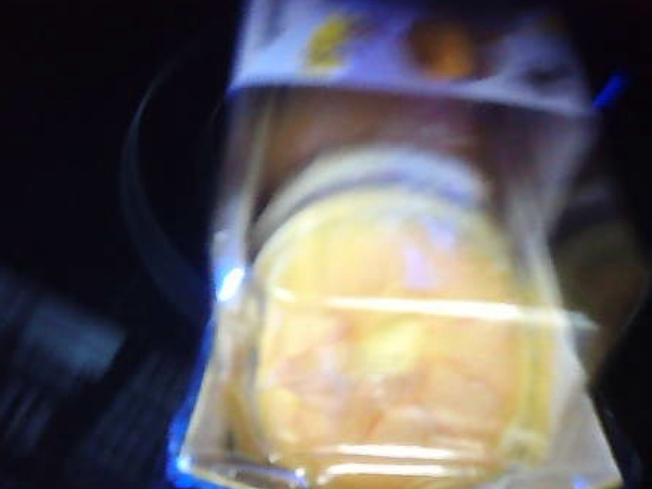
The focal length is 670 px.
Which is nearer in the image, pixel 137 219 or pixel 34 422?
pixel 34 422

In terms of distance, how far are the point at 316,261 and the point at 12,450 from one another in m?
0.07

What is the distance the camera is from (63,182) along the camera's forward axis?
0.18m

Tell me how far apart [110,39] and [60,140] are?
0.152 feet

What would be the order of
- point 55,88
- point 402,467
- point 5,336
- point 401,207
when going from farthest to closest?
point 55,88, point 5,336, point 401,207, point 402,467

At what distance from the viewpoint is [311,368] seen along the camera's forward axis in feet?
0.33

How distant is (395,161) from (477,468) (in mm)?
55

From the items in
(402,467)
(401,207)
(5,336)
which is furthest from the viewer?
(5,336)

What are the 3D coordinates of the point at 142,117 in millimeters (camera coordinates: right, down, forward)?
(-53, -36, 197)

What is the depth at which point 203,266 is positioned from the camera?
6.50 inches

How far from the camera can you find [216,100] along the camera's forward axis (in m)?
0.20

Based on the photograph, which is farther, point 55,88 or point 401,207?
point 55,88

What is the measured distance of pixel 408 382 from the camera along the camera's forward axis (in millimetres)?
101

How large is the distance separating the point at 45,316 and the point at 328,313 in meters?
0.08

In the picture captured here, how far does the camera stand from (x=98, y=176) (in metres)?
0.18

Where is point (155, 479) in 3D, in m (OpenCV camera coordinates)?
(-0.034, 0.046, 0.132)

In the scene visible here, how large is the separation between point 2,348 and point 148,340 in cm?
3.0

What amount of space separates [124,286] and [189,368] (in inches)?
1.06

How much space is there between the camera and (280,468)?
0.307 ft

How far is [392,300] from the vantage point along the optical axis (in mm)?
108

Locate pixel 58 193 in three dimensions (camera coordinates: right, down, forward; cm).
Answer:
(-6.8, -1.3, 17.4)

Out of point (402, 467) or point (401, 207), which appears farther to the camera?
point (401, 207)

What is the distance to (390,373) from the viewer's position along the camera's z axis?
0.333ft
